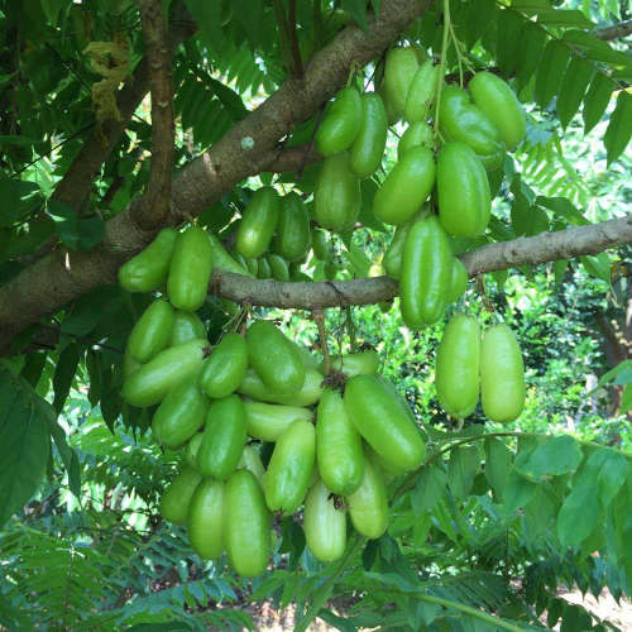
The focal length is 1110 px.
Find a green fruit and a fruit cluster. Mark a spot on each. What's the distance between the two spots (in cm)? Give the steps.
Green fruit: at (425, 273), depth ≈ 68.5 cm
Fruit cluster: at (257, 412), depth ≈ 73.2 cm
Offset in the image plane ≈ 13.9 cm
Depth offset = 73.2 - 68.5 = 4.7 cm
Straight-line distance = sqrt(offset in the image plane^2 + depth offset^2) = sqrt(13.9^2 + 4.7^2) = 14.7 cm
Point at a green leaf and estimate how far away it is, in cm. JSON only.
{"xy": [573, 89], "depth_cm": 94.0}
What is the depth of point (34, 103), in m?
1.11
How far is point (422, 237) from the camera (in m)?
0.69
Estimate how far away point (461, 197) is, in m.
0.68
